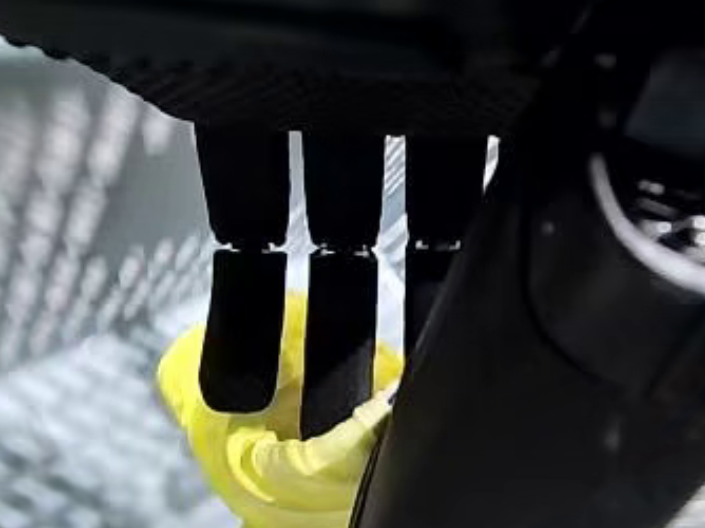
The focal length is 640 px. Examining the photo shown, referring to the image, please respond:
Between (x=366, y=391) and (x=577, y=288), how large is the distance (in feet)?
0.347

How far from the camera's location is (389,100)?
0.079 metres

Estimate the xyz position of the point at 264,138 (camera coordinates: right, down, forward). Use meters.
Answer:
(-0.017, -0.026, 0.135)

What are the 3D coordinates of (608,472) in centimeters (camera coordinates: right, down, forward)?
(2.5, 2.1, 6.0)

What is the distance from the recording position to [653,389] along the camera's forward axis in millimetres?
52

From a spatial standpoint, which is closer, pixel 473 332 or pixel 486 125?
pixel 473 332

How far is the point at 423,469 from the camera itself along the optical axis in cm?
7.3

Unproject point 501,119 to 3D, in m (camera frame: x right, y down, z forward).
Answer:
(0.019, -0.018, 0.081)

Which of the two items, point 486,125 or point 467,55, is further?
point 486,125

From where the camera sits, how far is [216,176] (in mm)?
138

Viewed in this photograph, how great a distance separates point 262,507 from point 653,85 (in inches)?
4.90

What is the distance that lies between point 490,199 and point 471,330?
1.3 centimetres

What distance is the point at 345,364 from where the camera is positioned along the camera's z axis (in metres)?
0.150

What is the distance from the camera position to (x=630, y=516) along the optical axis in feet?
0.209

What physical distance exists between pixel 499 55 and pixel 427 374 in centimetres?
3.4

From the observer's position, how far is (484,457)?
66 millimetres

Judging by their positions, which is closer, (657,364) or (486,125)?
(657,364)

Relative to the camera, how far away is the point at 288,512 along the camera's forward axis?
0.140 meters

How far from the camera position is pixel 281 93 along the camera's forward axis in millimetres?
78

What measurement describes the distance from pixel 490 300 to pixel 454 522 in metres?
0.032

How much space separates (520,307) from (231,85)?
0.143 feet
